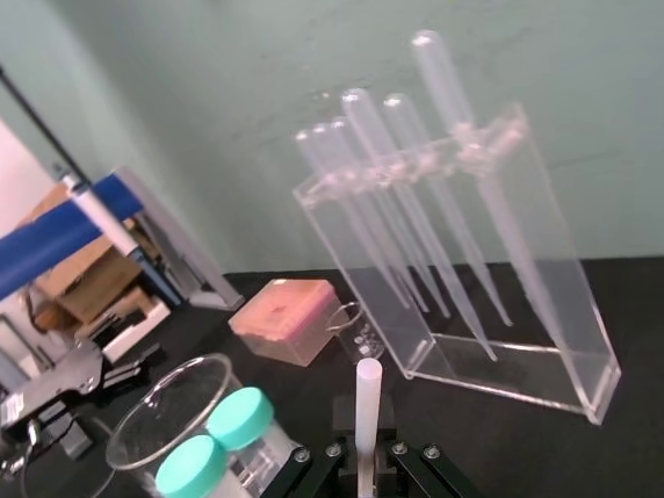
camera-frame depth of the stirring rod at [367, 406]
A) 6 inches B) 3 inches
A
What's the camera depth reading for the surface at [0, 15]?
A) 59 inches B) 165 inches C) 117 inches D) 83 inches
A
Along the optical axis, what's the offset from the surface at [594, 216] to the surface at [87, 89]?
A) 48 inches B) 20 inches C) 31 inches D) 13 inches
C
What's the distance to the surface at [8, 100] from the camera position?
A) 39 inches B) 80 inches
B
